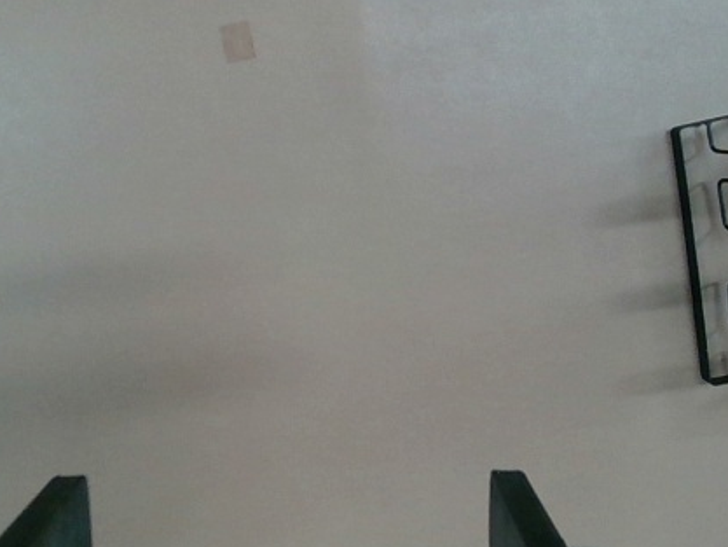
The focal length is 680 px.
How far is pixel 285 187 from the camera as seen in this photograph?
1.797ft

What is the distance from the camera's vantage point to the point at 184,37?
1.701ft

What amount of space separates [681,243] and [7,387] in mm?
583

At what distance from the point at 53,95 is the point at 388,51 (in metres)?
0.270

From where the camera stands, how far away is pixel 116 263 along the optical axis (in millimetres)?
550

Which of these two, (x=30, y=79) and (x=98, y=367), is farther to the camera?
(x=98, y=367)

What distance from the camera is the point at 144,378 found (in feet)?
1.872

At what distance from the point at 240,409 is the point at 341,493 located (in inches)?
4.59

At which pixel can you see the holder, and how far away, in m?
(690, 250), 0.581 m

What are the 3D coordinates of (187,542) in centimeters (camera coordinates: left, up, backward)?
(15.6, -23.6, -60.2)

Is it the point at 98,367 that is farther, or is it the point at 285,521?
the point at 285,521

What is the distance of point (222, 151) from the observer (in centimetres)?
53.8

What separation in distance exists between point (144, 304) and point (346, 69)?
0.838 feet

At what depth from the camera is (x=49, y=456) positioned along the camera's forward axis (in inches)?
22.76

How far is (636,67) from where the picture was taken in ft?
1.801

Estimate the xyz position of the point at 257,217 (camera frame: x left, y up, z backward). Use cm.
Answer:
(8.8, 4.6, -55.1)

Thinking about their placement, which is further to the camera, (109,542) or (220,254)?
(109,542)

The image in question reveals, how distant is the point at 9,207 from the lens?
1.754ft
